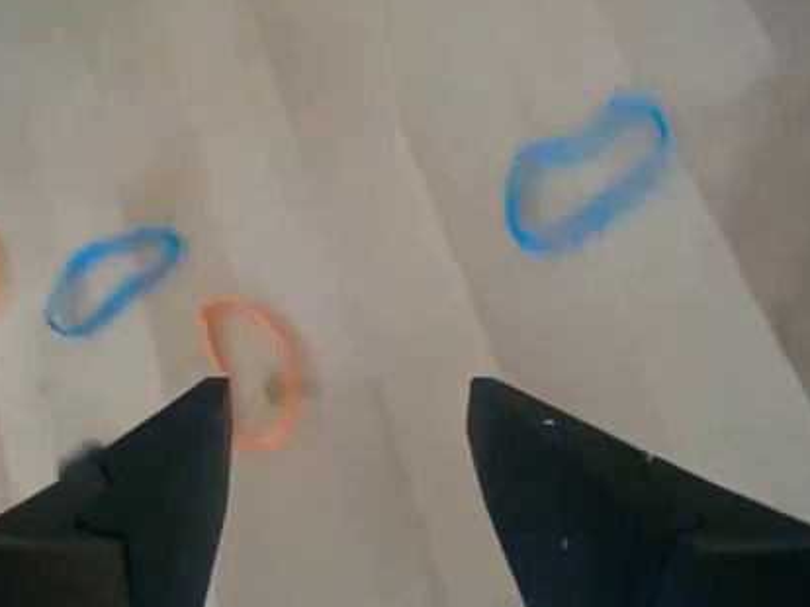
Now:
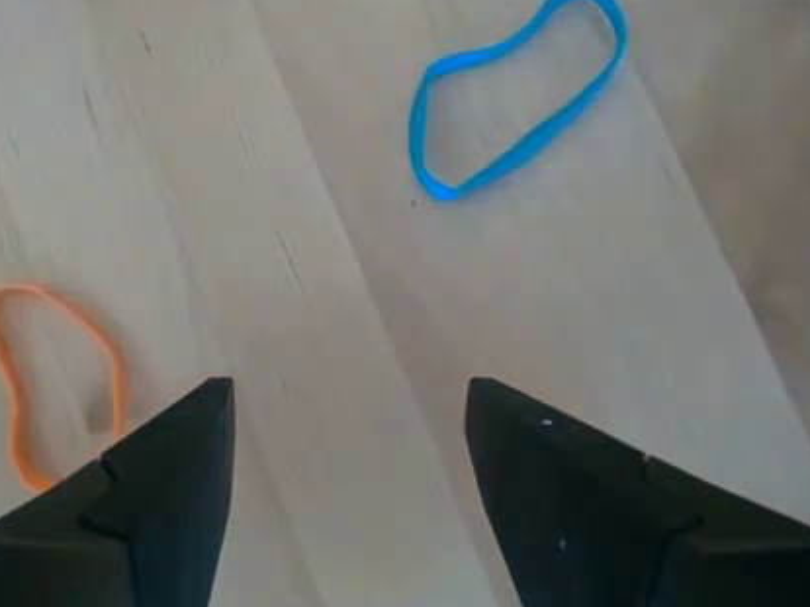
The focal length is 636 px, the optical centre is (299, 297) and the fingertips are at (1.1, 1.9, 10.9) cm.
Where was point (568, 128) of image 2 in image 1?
[627, 198]
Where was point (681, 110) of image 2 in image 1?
[718, 188]
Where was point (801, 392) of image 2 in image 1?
out of view
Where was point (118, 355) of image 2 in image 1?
[291, 351]
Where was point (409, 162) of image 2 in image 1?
[506, 220]
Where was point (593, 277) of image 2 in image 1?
[647, 309]
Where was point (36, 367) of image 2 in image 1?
[235, 356]
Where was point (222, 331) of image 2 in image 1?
[368, 336]
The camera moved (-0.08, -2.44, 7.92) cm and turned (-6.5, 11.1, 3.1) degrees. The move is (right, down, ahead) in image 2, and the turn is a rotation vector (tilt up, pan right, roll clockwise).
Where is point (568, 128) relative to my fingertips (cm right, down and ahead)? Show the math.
Same point in image 1: (627, 198)
Lens distortion: small
Corrected for the turn = (627, 198) rotated by (6.5, -11.1, -3.1) degrees = (482, 119)
Shift in x = 482 − 568 = -86 px
Pixels from centre = 482 − 299 = 183 px
Depth = (focal length × move right − pixels from centre × move ahead) ÷ shift = (636 × (-0.08) − 183 × 7.92) ÷ (-86) = (-50.88 − 1449.36) ÷ (-86) = -1500.24 ÷ (-86) = 17.4 cm
Right of the camera = (x − centre x) × depth ÷ focal length = (568 − 299) × 17.4 ÷ 636 = 7.4 cm
Down from the camera = (y − centre y) × depth ÷ focal length = (128 − 297) × 17.4 ÷ 636 = -4.6 cm
Offset = (right, down, depth) − fingertips = (7.4, -4.6, 17.4) − (1.1, 1.9, 10.9) = (6.3, -6.5, 6.5) cm
Between the fingers? no
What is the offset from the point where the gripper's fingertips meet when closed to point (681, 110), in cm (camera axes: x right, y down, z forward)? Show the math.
Same point in image 1: (718, 188)
Lens distortion: small
Corrected for the turn = (718, 188) rotated by (6.5, -11.1, -3.1) degrees = (560, 109)
Shift in x = 560 − 681 = -121 px
Pixels from centre = 560 − 299 = 261 px
Depth = (focal length × move right − pixels from centre × move ahead) ÷ shift = (636 × (-0.08) − 261 × 7.92) ÷ (-121) = (-50.88 − 2067.12) ÷ (-121) = -2118 ÷ (-121) = 17.5 cm
Right of the camera ≈ 10.7 cm
Down from the camera ≈ -5.2 cm
Offset = (right, down, depth) − fingertips = (10.7, -5.2, 17.5) − (1.1, 1.9, 10.9) = (9.6, -7.1, 6.6) cm
Between the fingers? no
